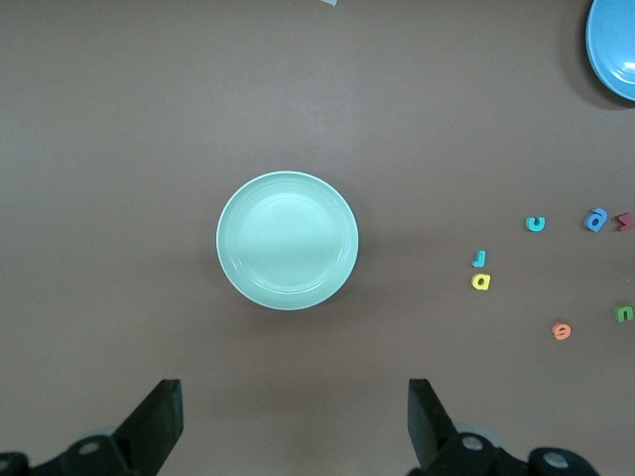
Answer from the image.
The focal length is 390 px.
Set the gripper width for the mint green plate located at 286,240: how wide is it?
about 19.7 centimeters
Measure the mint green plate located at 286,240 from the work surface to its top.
about 2.1 centimeters
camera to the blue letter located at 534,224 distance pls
about 57.0 centimeters
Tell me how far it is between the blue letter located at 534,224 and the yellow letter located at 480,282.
about 11.6 centimeters
